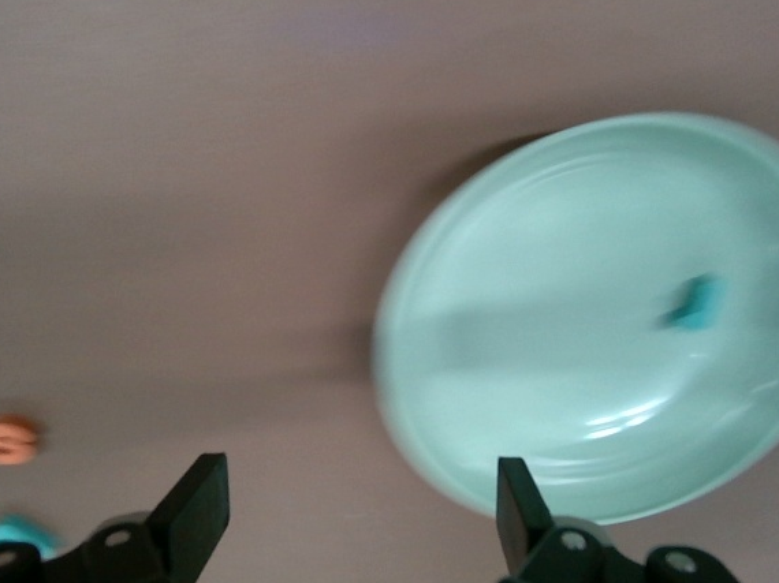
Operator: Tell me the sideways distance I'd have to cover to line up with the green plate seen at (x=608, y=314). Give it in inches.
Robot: right 4.2
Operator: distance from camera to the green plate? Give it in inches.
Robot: 9.6
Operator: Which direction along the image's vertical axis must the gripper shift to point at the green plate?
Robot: up
